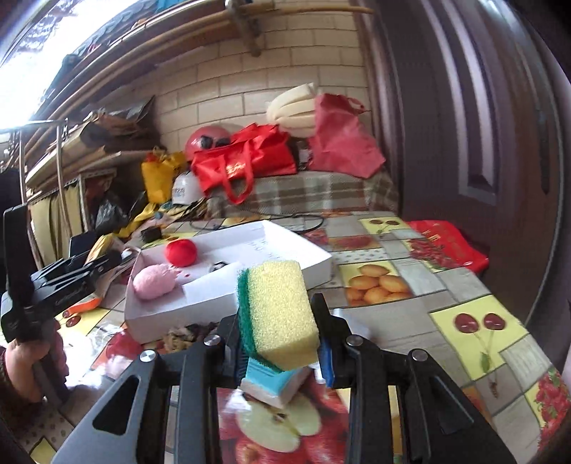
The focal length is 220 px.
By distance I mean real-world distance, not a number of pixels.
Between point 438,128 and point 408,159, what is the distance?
0.200 meters

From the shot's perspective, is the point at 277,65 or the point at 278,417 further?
the point at 277,65

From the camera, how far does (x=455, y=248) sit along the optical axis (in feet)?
1.749

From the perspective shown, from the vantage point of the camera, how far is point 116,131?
74.1cm

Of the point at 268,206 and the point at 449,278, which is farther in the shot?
the point at 268,206

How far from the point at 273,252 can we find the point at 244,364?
14.40 inches

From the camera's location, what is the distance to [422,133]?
2.035ft

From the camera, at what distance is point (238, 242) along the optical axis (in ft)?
1.627

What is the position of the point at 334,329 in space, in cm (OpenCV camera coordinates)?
(2.1, 3.5, 8.2)

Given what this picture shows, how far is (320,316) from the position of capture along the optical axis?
0.297ft

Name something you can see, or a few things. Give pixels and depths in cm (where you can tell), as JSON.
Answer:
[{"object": "red ball", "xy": [181, 252], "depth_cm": 38.5}, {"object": "pink plush", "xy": [155, 282], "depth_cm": 28.8}, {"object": "blue tissue pack", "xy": [275, 382], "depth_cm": 14.2}, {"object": "white box", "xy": [228, 307], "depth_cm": 25.5}, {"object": "fruit-print cloth", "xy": [475, 321]}]

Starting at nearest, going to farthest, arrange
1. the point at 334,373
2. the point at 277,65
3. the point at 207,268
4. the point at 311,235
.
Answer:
the point at 334,373
the point at 207,268
the point at 311,235
the point at 277,65

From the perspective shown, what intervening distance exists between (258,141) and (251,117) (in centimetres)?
39.5

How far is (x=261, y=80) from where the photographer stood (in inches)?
36.53

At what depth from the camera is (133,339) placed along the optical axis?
0.218 meters

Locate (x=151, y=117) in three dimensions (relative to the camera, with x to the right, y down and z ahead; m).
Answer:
(-0.806, -0.759, 1.009)

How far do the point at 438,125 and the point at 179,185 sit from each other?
1139 millimetres

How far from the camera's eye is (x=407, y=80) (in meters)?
0.555
